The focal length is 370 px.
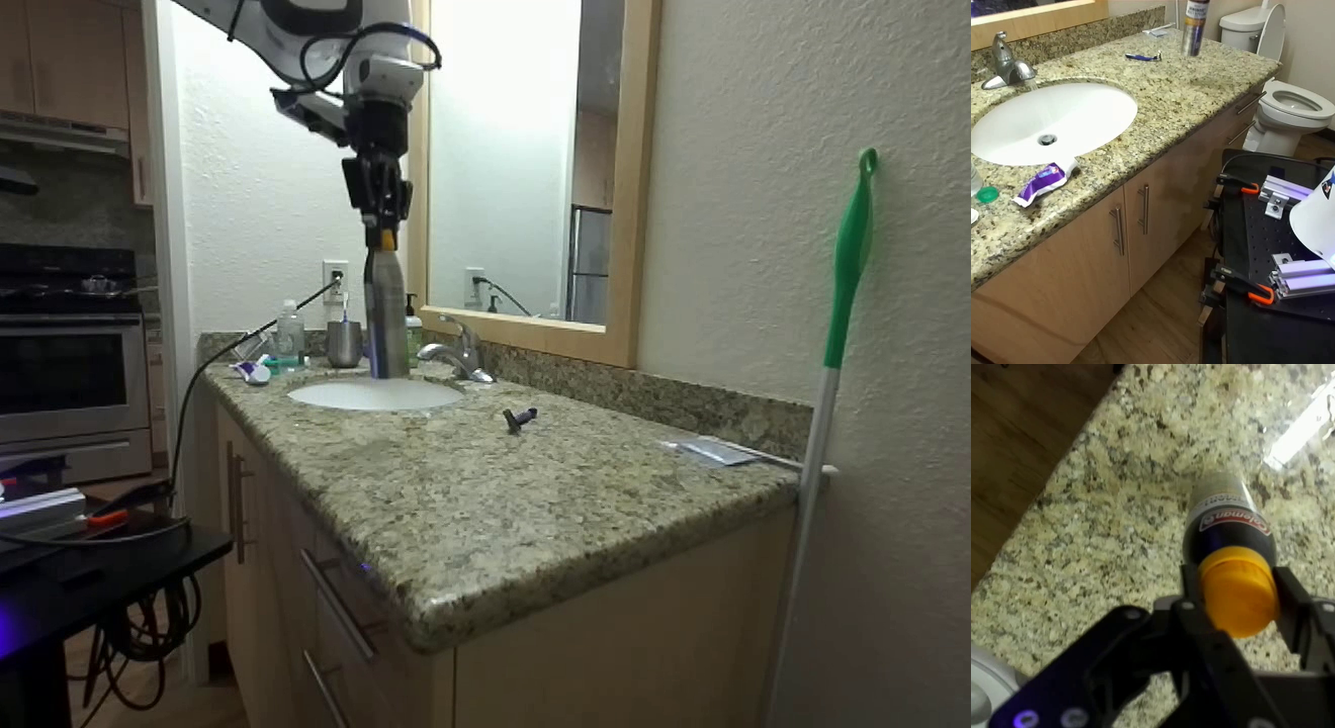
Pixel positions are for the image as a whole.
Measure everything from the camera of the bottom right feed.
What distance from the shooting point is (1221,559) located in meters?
0.15

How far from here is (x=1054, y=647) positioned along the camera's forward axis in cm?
51.2

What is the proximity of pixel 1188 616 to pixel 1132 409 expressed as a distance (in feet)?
1.03

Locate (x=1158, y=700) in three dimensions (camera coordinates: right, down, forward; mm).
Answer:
(8, 223, 534)

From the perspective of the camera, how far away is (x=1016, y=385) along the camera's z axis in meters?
1.21

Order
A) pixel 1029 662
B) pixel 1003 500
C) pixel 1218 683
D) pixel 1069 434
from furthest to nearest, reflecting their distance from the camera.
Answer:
pixel 1003 500, pixel 1069 434, pixel 1029 662, pixel 1218 683

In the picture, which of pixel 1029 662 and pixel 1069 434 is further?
pixel 1069 434

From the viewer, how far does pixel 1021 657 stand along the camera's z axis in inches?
20.66

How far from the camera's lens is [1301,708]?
0.08 meters

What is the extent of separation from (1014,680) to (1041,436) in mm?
784

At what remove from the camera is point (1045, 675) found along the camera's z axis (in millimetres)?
93

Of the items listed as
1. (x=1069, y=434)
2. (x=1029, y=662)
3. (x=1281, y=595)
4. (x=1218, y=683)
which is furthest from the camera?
(x=1069, y=434)

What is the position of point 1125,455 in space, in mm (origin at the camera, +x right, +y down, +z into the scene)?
(-30, -99, 405)

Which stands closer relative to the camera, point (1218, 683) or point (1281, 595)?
point (1218, 683)

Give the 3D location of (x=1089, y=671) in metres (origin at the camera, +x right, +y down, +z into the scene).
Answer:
(-0.016, 0.031, 0.093)

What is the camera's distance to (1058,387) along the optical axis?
119.9 centimetres

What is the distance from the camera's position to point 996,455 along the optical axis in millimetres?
1304

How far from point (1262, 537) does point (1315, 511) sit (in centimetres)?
26.6

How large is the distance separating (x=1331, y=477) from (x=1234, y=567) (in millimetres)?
304

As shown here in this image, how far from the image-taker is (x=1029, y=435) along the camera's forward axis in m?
1.27

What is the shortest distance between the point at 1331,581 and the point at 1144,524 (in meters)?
0.23

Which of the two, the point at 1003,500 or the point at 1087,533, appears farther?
the point at 1003,500

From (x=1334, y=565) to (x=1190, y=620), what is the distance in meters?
0.37
